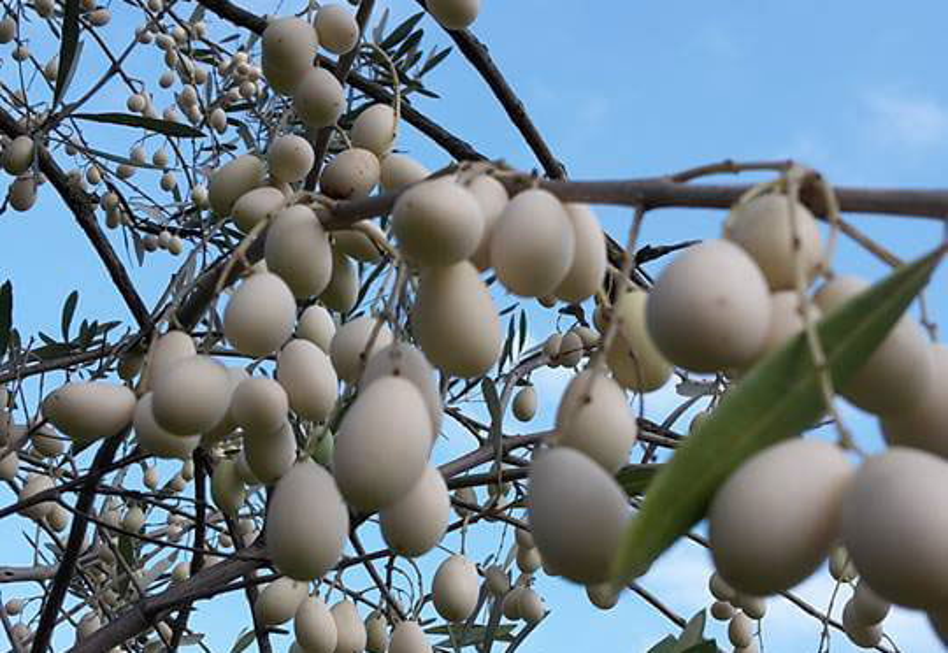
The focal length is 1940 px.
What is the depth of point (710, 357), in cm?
24.2
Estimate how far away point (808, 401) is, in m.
0.234
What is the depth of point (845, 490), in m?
0.228
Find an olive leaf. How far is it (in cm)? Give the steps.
Location: (764, 415)
Opposite edges: (613, 562), (943, 246)
Size in the image = √((943 − 613)² + (562 − 246)²) = 457 px
Real size ≈ 5.5 cm
Distance = focal length × real size / size in the image = 1940 × 5.5 / 457 = 23.3 cm
